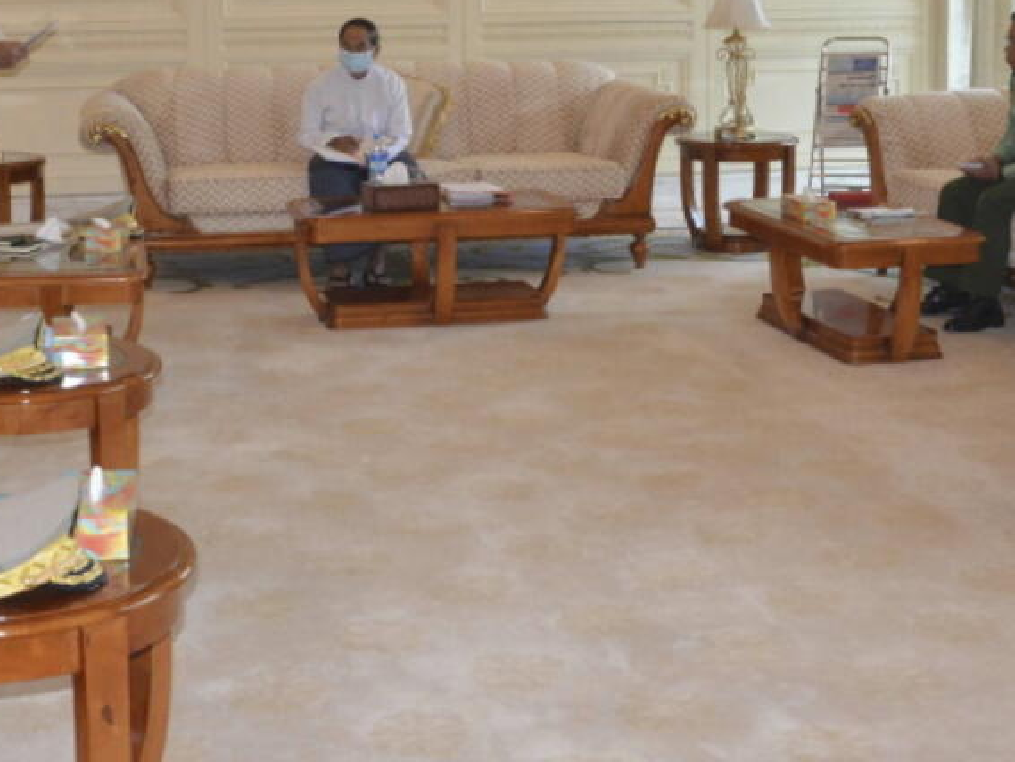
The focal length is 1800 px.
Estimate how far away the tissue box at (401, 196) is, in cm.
666.0
